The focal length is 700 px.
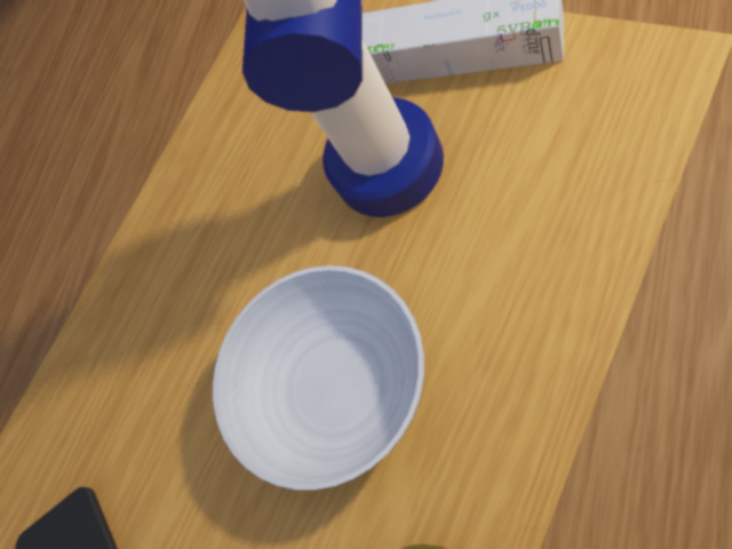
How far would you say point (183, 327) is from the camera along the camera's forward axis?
542 mm

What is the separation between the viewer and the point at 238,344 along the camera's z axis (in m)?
0.482

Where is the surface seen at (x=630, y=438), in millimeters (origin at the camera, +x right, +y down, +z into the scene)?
(154, 96, 408)

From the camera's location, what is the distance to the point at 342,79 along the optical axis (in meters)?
0.383

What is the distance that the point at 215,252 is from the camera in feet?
1.836

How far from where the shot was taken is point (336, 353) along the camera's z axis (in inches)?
19.13

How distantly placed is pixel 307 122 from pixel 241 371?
0.713 ft

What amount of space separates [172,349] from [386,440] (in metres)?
0.197

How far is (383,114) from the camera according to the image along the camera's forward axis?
0.450 metres

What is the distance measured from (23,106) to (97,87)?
0.091 meters

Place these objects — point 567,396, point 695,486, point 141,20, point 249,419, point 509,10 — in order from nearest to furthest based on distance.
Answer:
1. point 695,486
2. point 567,396
3. point 249,419
4. point 509,10
5. point 141,20

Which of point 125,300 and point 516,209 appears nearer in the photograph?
point 516,209

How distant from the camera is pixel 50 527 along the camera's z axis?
505mm

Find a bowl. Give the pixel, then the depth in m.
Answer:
(318, 378), 0.484 m

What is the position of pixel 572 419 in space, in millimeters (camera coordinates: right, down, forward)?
(124, 87, 422)

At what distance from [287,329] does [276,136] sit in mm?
179

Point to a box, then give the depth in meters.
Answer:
(462, 37), 0.509 meters

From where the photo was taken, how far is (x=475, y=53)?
0.520 m

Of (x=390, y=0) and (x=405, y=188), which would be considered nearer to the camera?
(x=405, y=188)
